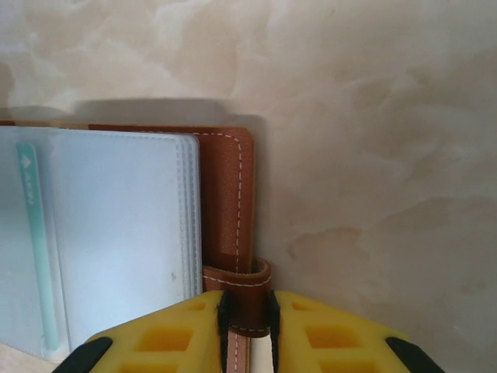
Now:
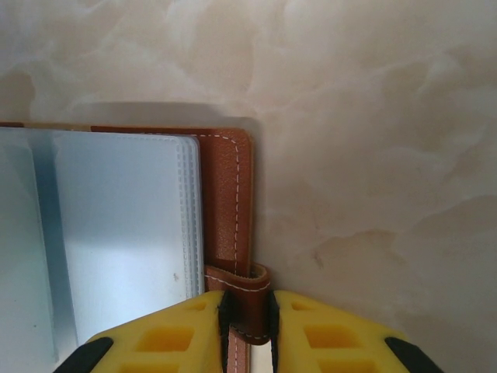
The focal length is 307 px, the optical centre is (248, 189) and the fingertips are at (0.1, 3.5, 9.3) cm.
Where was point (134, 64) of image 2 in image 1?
[121, 62]
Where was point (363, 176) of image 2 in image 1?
[335, 179]
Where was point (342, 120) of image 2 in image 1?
[317, 127]
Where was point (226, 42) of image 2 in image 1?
[211, 48]
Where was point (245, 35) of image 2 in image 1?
[230, 43]
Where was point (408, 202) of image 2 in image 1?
[372, 202]
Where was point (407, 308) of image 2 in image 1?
[370, 297]
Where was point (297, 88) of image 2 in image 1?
[276, 95]
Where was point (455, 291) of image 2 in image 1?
[410, 282]
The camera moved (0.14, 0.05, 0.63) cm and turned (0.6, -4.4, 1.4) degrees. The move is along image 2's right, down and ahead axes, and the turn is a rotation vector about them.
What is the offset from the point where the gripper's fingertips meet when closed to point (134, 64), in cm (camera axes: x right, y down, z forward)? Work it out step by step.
Match in image 1: (121, 62)
Lens distortion: small
Without the rotation = (121, 62) rotated by (-0.6, 4.4, -1.4) degrees = (145, 72)
Shift in x = 145 - 134 = 11 px
Pixels from centre = 145 - 248 = -103 px
Depth = (focal length * move right - pixels from centre * move ahead) / shift = (307 * 0.14 - (-103) * 0.63) / 11 = (42.98 - (-64.89)) / 11 = 107.87 / 11 = 9.8 cm
Right of the camera = (x - centre x) * depth / focal length = (134 - 248) * 9.8 / 307 = -3.6 cm
Down from the camera = (y - centre y) * depth / focal length = (64 - 189) * 9.8 / 307 = -4.0 cm
Offset = (right, down, depth) - fingertips = (-3.6, -4.0, 9.8) - (0.1, 3.5, 9.3) = (-3.7, -7.5, 0.5) cm
Between the fingers? no
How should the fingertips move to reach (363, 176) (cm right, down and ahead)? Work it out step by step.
Match in image 1: (335, 179)
Lens distortion: small
Without the rotation = (335, 179) rotated by (-0.6, 4.4, -1.4) degrees = (361, 180)
Shift in y = 180 - 176 = 4 px, too small to triangulate
Depth ≈ 7.8 cm
Right of the camera = (x - centre x) * depth / focal length = (363 - 248) * 7.8 / 307 = 2.9 cm
Down from the camera = (y - centre y) * depth / focal length = (176 - 189) * 7.8 / 307 = -0.3 cm
Offset = (right, down, depth) - fingertips = (2.9, -0.3, 7.8) - (0.1, 3.5, 9.3) = (2.8, -3.8, -1.5) cm
Between the fingers? no
